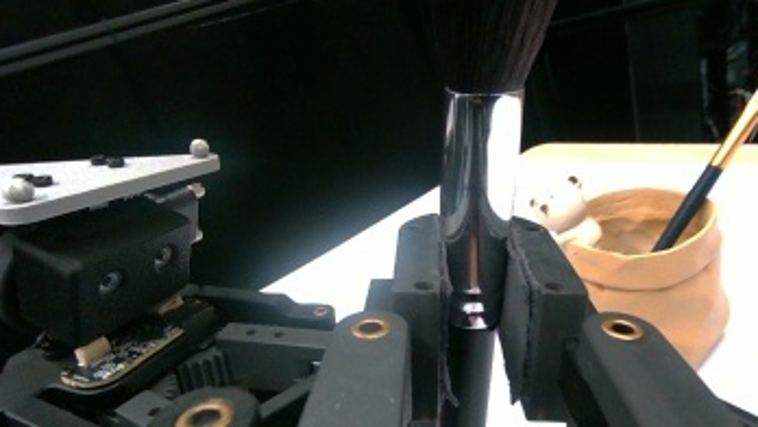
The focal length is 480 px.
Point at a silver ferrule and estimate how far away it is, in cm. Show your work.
Position in the image: (484, 114)
Edge pixels: (468, 327), (485, 95)
Size in pixels = √((485 - 468)² + (327 - 95)²) = 233 px
True size ≈ 4.2 cm
Distance = focal length · true size / size in pixels = 480 · 4.2 / 233 = 8.7 cm
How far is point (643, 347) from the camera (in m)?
0.066
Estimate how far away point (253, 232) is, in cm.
110.4
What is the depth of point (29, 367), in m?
0.138
